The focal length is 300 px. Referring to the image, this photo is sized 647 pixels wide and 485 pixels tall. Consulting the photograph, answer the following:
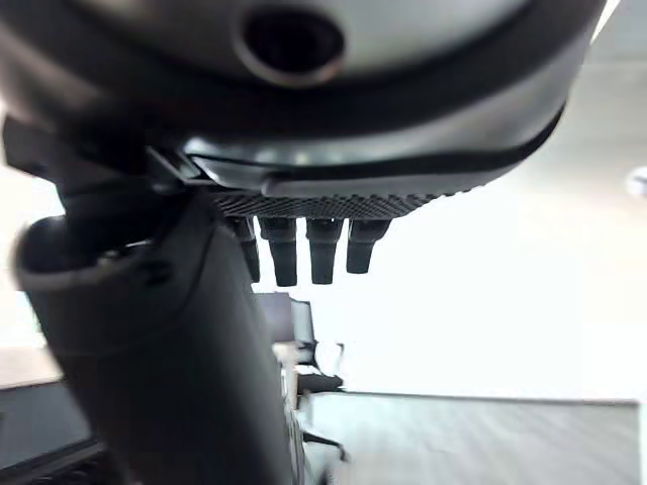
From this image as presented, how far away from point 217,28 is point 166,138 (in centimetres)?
1.8

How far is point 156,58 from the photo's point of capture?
4.1 centimetres

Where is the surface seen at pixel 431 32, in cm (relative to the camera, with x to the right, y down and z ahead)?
(1.5, -3.1, 4.3)

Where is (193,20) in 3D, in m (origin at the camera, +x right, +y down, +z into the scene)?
(-0.016, -0.029, 0.038)

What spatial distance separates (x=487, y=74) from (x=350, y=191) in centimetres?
3.1

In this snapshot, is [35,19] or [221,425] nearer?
[35,19]

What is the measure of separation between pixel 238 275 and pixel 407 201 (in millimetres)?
45

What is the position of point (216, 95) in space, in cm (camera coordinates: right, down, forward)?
(-1.5, -2.3, 4.5)

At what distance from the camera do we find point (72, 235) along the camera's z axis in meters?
0.049

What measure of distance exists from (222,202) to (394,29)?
0.157 ft

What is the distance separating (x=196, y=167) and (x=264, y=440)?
5.4cm

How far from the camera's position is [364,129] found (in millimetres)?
50

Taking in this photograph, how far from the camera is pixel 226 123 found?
4.7cm

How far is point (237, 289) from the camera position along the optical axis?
6.5 cm

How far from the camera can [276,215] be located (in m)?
0.089

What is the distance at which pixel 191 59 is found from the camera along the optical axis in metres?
0.042

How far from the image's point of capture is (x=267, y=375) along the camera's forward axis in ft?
0.230

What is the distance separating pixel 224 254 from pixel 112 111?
30 mm

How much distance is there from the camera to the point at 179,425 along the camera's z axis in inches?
2.16
